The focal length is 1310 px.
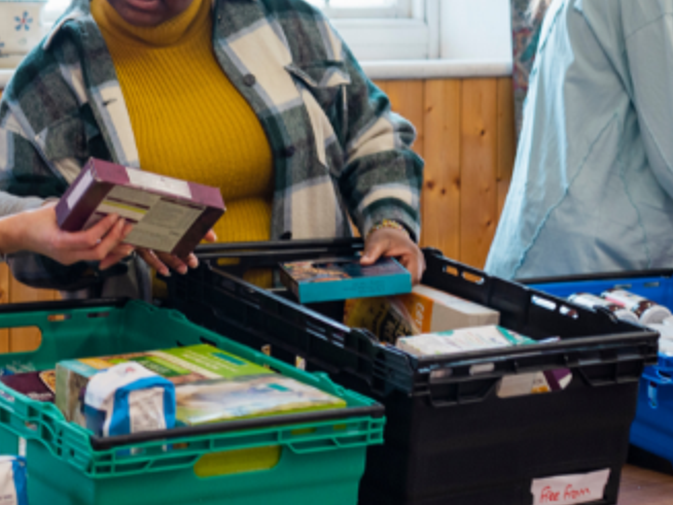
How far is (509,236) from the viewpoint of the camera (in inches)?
91.3

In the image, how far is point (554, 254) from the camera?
2.21 m

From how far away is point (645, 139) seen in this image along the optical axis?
2.09m

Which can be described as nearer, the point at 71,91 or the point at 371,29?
the point at 71,91

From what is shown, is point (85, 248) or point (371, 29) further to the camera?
point (371, 29)

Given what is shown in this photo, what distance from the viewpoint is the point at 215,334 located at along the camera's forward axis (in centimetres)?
154

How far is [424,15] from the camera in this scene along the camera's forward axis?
135 inches

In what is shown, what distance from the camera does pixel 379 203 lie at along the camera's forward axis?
1895 mm

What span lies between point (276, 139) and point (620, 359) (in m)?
0.64

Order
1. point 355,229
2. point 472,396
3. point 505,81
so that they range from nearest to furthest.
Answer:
point 472,396 → point 355,229 → point 505,81

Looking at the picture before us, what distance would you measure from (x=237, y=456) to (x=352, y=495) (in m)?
0.14

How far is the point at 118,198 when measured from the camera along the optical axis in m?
1.40

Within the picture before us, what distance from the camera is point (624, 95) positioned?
2.13 meters

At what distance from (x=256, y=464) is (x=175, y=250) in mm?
400

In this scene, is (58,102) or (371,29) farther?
(371,29)

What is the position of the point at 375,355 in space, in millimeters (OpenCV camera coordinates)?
(39, 104, 1344)

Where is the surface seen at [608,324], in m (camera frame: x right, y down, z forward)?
(0.30, 0.08, 1.49)

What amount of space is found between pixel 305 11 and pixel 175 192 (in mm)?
615

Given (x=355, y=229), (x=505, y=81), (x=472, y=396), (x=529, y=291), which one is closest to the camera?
(x=472, y=396)

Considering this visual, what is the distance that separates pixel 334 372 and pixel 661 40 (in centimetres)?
92

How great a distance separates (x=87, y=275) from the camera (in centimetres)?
183

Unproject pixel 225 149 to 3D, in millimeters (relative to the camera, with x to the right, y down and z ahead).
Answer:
(-157, -145, 1842)

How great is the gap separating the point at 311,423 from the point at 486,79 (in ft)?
6.45
